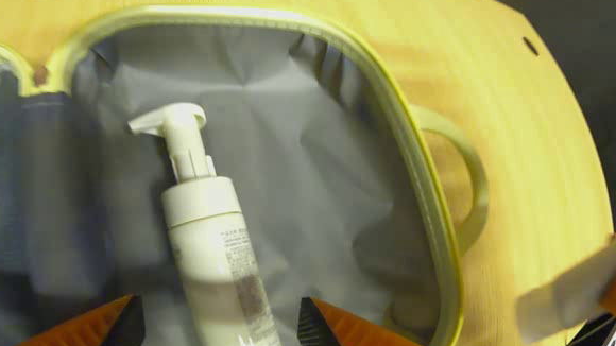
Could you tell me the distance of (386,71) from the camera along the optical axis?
0.775ft

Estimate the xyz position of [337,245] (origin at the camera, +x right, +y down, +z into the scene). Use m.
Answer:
(0.024, 0.062, 0.252)

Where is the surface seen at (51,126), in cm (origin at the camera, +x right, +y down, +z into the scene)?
(-12.5, -2.7, 13.2)

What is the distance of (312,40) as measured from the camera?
246 millimetres

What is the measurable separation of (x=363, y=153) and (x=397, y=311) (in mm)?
143

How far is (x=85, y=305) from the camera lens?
4.67 inches

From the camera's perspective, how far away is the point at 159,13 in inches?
7.50

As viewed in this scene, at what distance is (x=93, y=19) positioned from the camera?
0.546 feet

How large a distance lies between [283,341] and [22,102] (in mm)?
238

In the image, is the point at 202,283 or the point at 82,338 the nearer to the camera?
the point at 82,338

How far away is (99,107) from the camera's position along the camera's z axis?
19.7cm

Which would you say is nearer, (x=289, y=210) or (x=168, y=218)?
(x=168, y=218)

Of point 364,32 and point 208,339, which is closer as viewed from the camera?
point 208,339

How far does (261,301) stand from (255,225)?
7.0cm

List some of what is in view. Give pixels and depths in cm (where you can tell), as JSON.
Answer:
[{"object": "open suitcase", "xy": [395, 133], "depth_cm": 23.9}, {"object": "pump bottle", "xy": [218, 260], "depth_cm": 17.2}, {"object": "wooden table", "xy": [532, 133]}]

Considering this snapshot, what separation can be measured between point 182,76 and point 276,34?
8.2 centimetres

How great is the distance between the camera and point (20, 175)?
12.2cm

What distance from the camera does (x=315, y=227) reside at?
0.251 meters
